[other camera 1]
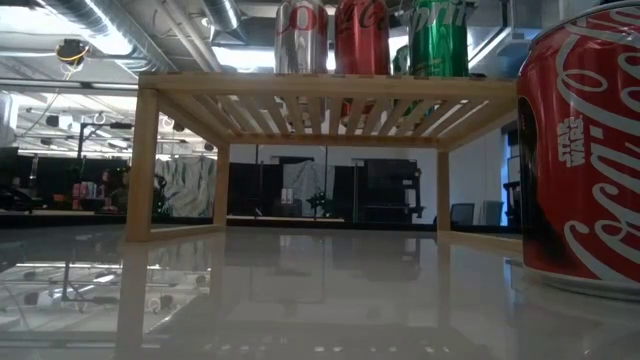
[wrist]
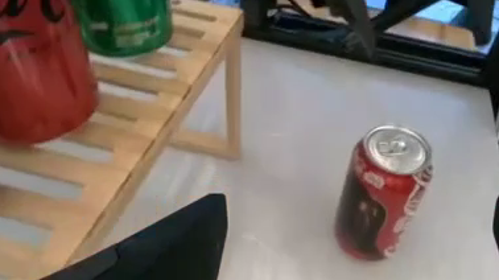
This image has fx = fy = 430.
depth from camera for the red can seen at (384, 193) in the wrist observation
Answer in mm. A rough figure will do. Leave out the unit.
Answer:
322
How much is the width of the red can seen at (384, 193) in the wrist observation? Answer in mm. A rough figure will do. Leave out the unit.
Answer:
61
